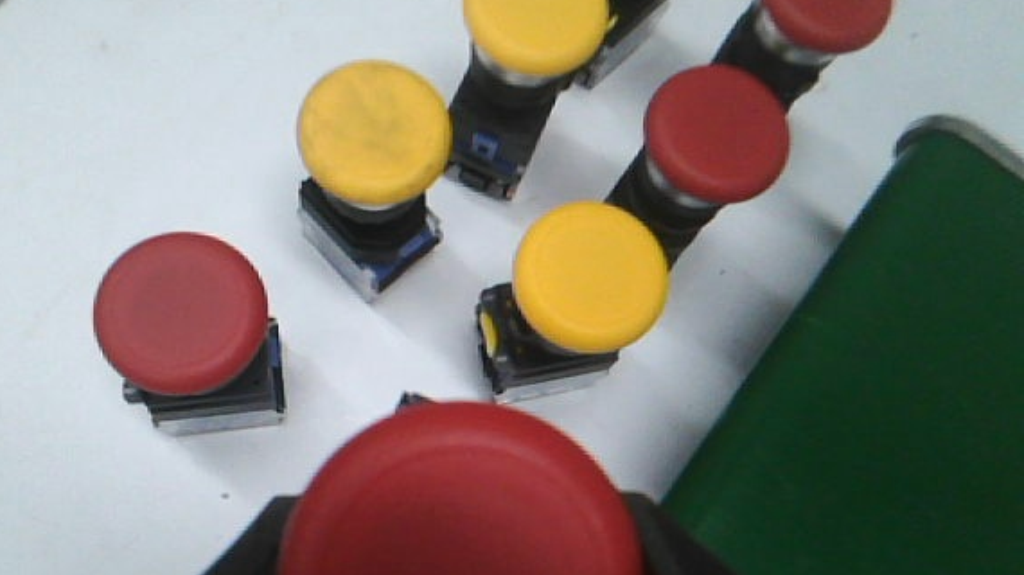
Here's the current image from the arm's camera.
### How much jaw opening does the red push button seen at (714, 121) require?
~38 millimetres

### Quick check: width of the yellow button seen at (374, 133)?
~37 millimetres

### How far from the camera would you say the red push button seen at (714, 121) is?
~229 millimetres

